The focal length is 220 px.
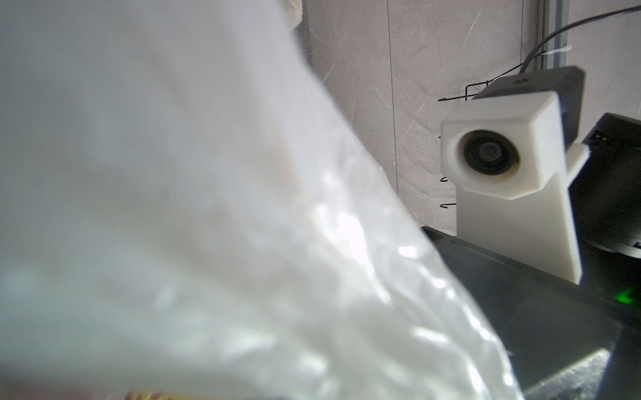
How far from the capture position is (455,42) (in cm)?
48.0

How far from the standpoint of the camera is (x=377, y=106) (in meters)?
0.561

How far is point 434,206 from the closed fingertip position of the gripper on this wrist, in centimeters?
55.2

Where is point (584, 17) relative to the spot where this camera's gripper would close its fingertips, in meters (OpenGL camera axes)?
(0.481, 0.347, -0.310)

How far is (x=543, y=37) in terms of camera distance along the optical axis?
0.423 m

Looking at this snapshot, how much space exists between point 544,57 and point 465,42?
142 millimetres

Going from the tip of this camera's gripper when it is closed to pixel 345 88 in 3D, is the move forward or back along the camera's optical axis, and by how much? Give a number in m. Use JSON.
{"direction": "forward", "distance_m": 0.479}

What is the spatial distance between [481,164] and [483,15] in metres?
0.561

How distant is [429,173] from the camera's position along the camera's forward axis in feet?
1.816

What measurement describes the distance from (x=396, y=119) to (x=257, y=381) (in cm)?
57.7

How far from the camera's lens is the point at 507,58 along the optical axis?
0.457m

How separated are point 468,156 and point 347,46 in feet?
1.843

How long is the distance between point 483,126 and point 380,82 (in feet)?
1.733

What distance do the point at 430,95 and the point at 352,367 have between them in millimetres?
577

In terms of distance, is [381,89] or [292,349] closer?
[292,349]

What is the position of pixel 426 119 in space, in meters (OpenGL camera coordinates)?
(0.253, 0.162, -0.532)

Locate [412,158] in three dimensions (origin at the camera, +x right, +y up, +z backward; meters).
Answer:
(0.232, 0.078, -0.561)

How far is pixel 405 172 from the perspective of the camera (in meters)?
0.573

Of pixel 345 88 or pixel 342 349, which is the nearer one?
pixel 342 349

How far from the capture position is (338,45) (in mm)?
557

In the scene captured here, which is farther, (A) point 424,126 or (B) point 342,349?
(A) point 424,126

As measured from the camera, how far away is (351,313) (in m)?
0.082

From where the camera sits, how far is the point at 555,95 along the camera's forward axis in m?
0.069

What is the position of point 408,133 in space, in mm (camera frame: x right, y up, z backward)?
(218, 135, -551)
